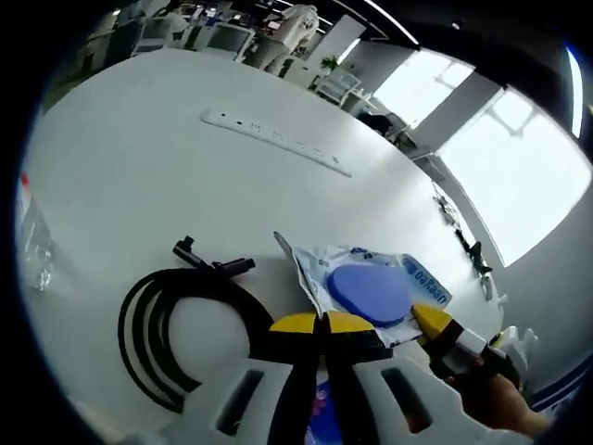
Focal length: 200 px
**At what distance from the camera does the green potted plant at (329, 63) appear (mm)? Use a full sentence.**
Seen from the camera, the green potted plant at (329, 63) lies at a depth of 2334 millimeters.

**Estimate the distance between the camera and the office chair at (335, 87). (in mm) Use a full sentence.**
From the lens, the office chair at (335, 87) is about 2399 millimeters away.

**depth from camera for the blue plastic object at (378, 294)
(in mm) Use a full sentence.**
The blue plastic object at (378, 294) lies at roughly 184 millimeters from the camera.

